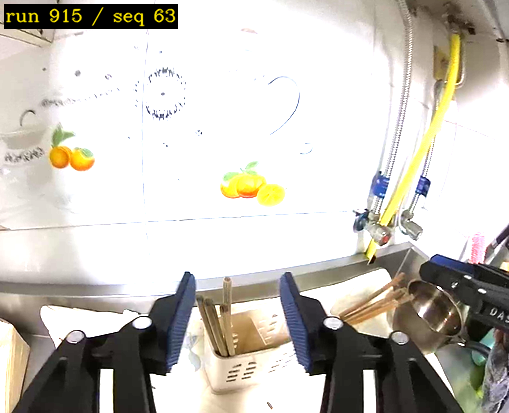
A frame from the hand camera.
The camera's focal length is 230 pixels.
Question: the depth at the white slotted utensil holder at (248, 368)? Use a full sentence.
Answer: The picture puts the white slotted utensil holder at (248, 368) at a depth of 0.244 m.

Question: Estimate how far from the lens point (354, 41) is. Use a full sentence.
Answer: The range from the camera to point (354, 41) is 0.272 m.

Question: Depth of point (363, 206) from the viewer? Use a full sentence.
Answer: The scene depth at point (363, 206) is 0.425 m.

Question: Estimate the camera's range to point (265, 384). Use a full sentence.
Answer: The picture puts point (265, 384) at a depth of 0.294 m.

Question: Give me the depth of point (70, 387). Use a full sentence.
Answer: Relative to the camera, point (70, 387) sits at a depth of 0.036 m.

